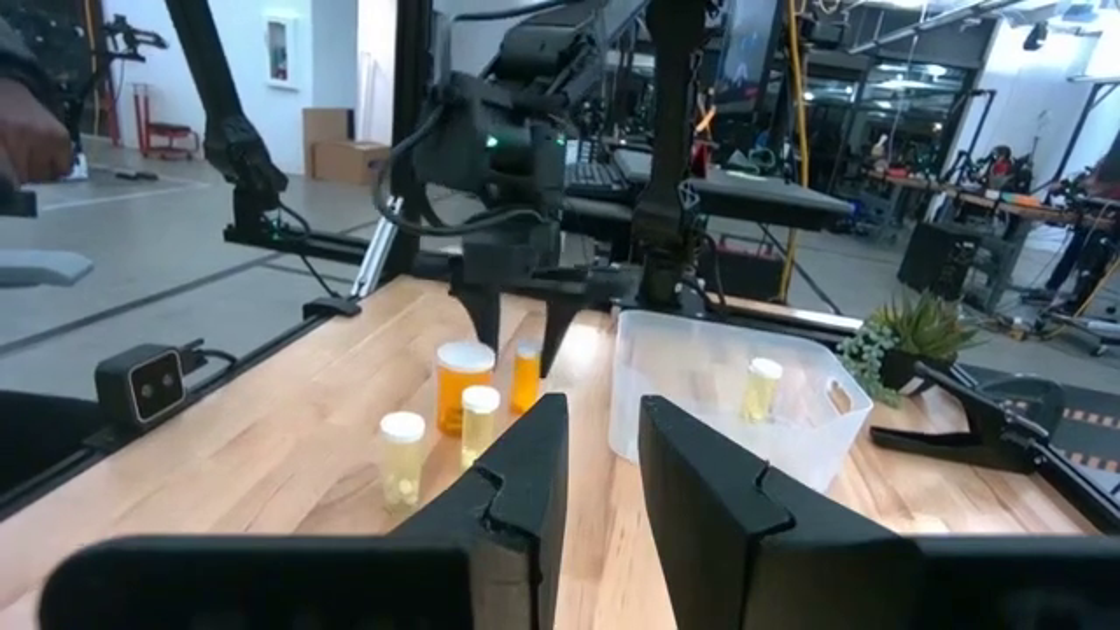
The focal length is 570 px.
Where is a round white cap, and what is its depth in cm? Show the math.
Position in the image: (468, 357)
Opposite edges: (438, 357), (494, 357)
Size in pixels = 494 - 438 = 56 px
Actual size ≈ 4.3 cm
Depth = focal length * actual size / size in pixels = 570 * 4.3 / 56 = 43.8 cm
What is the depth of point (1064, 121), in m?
3.969
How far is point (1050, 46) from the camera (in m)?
4.211
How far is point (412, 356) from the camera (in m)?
0.573
